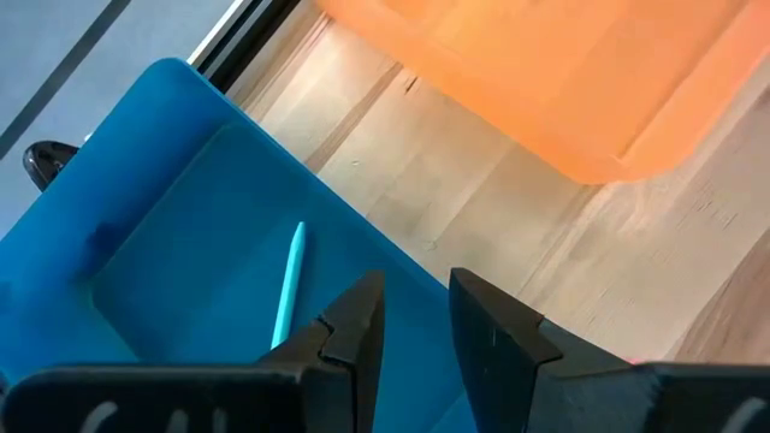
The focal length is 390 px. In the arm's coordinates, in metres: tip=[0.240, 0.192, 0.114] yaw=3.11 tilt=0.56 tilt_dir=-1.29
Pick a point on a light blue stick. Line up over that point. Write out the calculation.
Light blue stick: pixel (286, 289)
Spot straight below the gripper: (446, 290)
Offset right in the image ≈ -0.097 m
Offset up in the image ≈ 0.001 m
Image right, in the arm's axes = (cos(yaw), sin(yaw)) = (cos(3.11), sin(3.11)) = (-1.000, 0.032)
Image up, in the arm's axes = (-sin(yaw), cos(yaw)) = (-0.032, -1.000)
Move = offset right · image right + offset up · image up = -0.097 · (-1.000, 0.032) + 0.001 · (-0.032, -1.000) = (0.097, -0.004) m
Goal = tip + move = (0.240, 0.192) + (0.097, -0.004) = (0.337, 0.188) m
Distance to move = √(0.097² + (-0.004)²) = 0.097 m
Already lined up (within 0.02 m)? 0.097 ≥ 0.02, so no
